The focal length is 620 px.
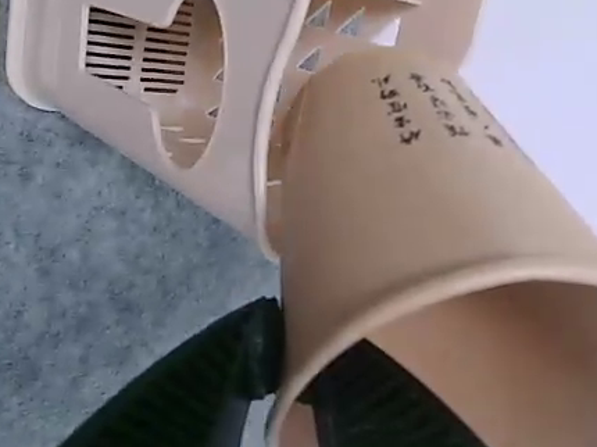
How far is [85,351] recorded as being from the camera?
1.089ft

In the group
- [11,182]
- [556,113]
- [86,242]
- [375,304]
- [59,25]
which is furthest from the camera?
[556,113]

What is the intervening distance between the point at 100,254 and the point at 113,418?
9.06 inches

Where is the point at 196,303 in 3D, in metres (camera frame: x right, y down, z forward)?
(-0.060, 0.047, 0.375)

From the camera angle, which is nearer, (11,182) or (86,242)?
(11,182)

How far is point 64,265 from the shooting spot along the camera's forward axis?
0.304 metres

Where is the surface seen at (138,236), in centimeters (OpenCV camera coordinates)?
(-8.2, 0.7, 32.7)

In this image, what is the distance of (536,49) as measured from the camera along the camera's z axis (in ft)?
1.176

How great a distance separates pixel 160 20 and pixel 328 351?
0.123 metres

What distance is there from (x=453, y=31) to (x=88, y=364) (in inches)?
9.64

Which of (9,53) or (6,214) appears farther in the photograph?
(6,214)

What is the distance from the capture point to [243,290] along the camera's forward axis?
15.81 inches

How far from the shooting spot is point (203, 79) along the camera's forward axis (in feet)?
0.902

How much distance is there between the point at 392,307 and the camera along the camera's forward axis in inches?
3.89

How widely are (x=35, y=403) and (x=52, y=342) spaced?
0.112ft

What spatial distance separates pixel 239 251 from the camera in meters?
0.385

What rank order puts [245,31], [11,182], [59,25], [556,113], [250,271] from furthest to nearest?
[250,271] > [556,113] > [11,182] > [59,25] > [245,31]

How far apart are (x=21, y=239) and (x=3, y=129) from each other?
0.167 ft

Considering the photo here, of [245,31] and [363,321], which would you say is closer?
[363,321]

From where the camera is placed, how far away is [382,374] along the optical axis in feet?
0.368

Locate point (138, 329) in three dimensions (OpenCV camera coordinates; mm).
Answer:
(-88, 58, 351)

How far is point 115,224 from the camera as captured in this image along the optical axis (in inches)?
12.40

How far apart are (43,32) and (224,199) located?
11.4 cm
